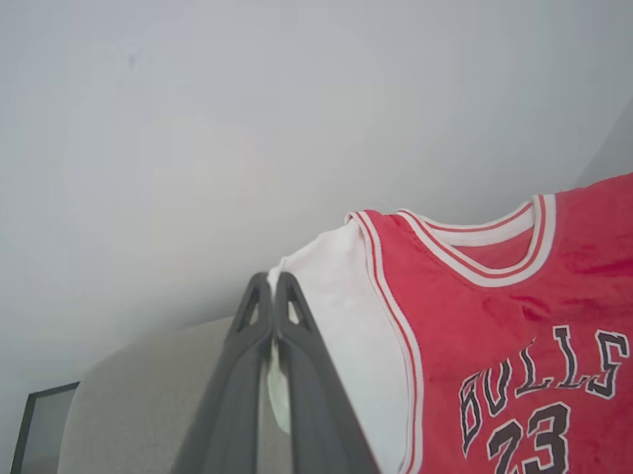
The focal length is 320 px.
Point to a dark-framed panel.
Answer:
(41, 421)

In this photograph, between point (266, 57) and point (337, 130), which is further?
point (337, 130)

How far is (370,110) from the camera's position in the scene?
405 mm

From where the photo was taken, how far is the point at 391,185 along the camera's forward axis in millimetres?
525

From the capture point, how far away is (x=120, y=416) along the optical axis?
1.196ft

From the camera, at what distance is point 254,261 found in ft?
1.939

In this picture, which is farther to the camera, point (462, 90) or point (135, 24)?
point (462, 90)

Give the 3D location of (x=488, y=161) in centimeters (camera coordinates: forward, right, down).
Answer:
(53.8, 26.9, -12.0)

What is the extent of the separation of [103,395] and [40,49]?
15.51 inches

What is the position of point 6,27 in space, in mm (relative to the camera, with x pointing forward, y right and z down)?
(234, -267, -182)

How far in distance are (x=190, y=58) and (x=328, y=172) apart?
23.4cm

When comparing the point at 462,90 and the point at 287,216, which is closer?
the point at 462,90

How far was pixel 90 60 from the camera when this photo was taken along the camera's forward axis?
273 mm

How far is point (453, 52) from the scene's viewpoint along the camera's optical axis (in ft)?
1.227

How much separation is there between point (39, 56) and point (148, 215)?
0.229m

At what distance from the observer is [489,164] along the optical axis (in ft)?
1.794

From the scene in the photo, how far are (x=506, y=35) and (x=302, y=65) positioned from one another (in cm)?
23.5

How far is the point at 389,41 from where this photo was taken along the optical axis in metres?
0.342
